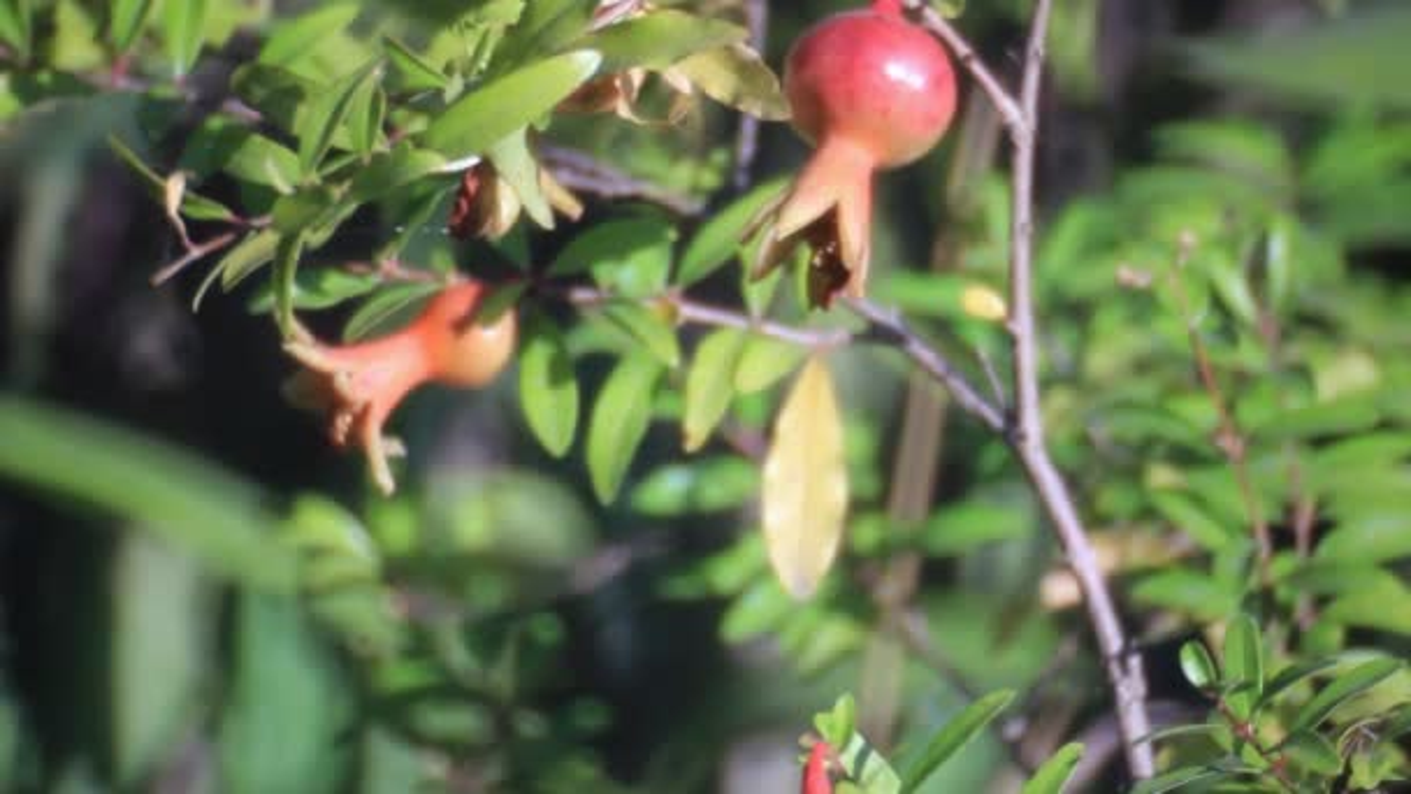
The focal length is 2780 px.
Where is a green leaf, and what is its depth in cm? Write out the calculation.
Location: (507, 105)
Endpoints: (428, 147), (599, 56)
Size in the image = √((599 − 428)² + (147 − 56)²) = 194 px
Real size ≈ 3.1 cm
Distance from the camera = focal length × real size / size in the image = 2780 × 3.1 / 194 = 44.4 cm
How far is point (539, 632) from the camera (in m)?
0.68
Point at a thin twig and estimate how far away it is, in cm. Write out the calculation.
Location: (1224, 412)
Endpoints: (1182, 235), (1265, 583)
Size in the image = √((1265 − 1182)² + (583 − 235)²) = 358 px
Real size ≈ 7.6 cm
Distance from the camera = focal length × real size / size in the image = 2780 × 7.6 / 358 = 59.0 cm
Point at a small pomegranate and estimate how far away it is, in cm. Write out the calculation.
Location: (400, 370)
Endpoints: (319, 412), (514, 312)
Size in the image = √((514 − 319)² + (412 − 312)²) = 219 px
Real size ≈ 4.3 cm
Distance from the camera = focal length × real size / size in the image = 2780 × 4.3 / 219 = 54.6 cm
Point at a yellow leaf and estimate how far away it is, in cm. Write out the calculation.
Location: (806, 484)
Endpoints: (797, 597), (813, 358)
Size in the image = √((813 − 797)² + (597 − 358)²) = 240 px
Real size ≈ 4.8 cm
Distance from the camera = focal length × real size / size in the image = 2780 × 4.8 / 240 = 55.6 cm
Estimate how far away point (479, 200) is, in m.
0.48
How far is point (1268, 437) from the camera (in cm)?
58.6
